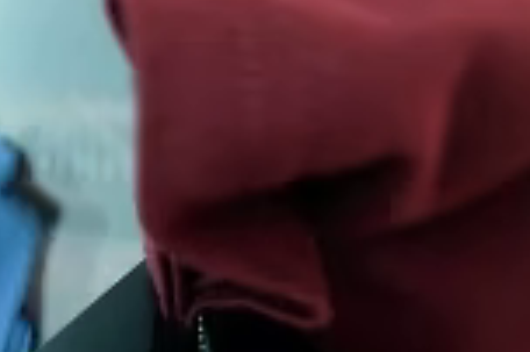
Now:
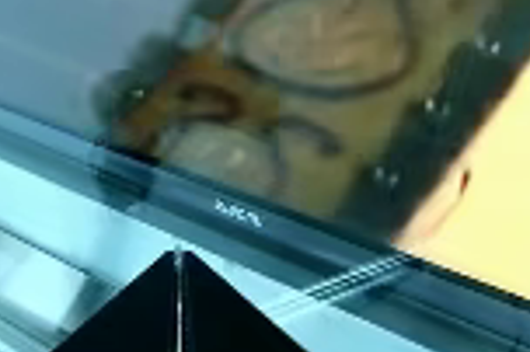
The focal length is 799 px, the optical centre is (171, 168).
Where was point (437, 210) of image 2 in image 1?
out of view
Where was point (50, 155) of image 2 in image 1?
out of view
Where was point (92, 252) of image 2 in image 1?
out of view
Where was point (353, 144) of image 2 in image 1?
out of view
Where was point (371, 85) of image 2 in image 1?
out of view
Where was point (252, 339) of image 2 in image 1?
on the gripper
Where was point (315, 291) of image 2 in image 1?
out of view
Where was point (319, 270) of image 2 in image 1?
out of view
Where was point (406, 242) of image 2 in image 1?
out of view
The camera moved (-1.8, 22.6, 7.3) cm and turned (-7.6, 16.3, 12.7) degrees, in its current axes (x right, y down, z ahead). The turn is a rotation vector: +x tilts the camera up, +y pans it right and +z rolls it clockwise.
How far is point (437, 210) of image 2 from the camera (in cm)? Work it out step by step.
In image 1: out of view, so can't triangulate
Depth by eye ≈ 35.2 cm
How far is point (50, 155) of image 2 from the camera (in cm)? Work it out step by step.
In image 1: out of view, so can't triangulate
Depth by eye ≈ 49.4 cm
